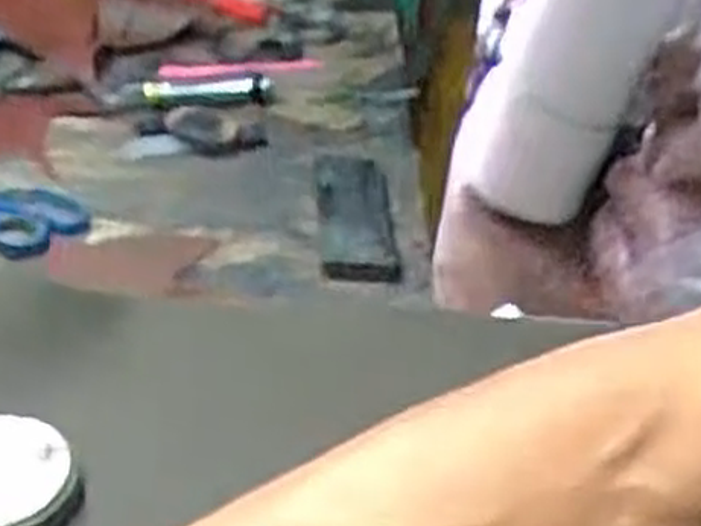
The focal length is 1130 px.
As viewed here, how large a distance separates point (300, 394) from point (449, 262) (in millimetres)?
1482

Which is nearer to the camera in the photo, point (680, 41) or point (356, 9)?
point (356, 9)

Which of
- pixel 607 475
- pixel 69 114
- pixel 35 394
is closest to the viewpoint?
pixel 607 475

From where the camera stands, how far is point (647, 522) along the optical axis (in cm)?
32.3

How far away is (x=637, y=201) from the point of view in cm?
216.4

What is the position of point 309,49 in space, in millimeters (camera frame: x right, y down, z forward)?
(-37, -198, 1081)

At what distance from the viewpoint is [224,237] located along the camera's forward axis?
2.662ft

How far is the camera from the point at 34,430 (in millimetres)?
572

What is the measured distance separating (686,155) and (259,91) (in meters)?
1.307

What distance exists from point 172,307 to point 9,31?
45.8cm

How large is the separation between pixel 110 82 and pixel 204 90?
80mm

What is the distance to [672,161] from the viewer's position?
2141 mm

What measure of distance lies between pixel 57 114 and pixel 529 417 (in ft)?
2.201

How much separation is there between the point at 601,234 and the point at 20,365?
1.729 meters

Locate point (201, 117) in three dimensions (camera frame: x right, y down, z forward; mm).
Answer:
(-116, -112, 905)

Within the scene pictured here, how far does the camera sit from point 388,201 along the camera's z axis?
879 mm

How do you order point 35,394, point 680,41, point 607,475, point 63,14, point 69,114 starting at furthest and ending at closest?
1. point 680,41
2. point 63,14
3. point 69,114
4. point 35,394
5. point 607,475

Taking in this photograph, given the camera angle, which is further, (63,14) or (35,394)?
(63,14)

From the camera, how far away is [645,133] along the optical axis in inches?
89.80

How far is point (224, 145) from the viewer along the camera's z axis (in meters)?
0.879

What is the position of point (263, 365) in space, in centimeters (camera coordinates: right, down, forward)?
(-5.4, 6.4, 70.7)

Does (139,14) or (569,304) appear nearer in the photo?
(139,14)

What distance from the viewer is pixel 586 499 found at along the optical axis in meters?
0.328
